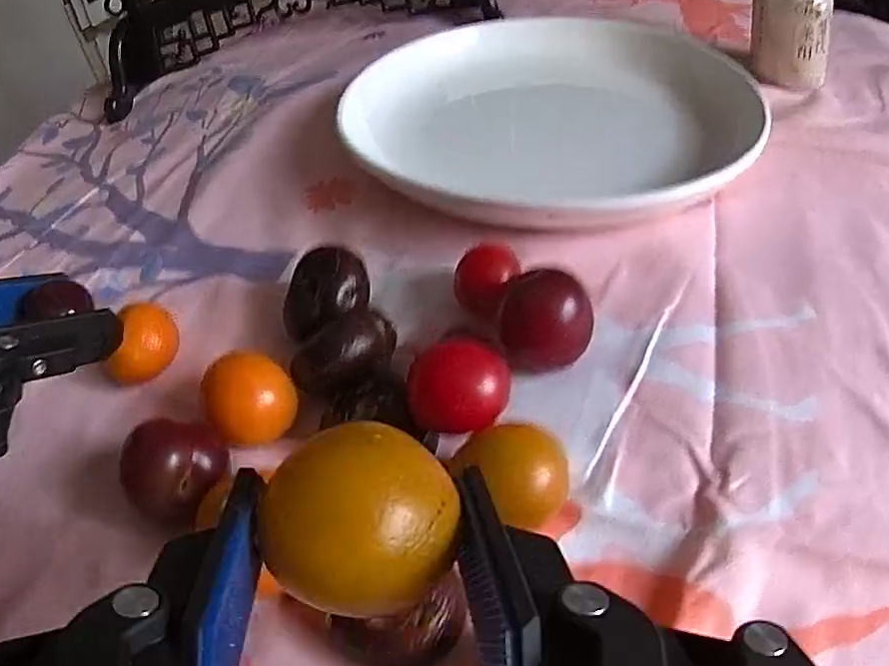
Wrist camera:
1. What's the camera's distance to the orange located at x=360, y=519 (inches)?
About 3.8in
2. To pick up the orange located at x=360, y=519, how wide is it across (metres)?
About 0.034m
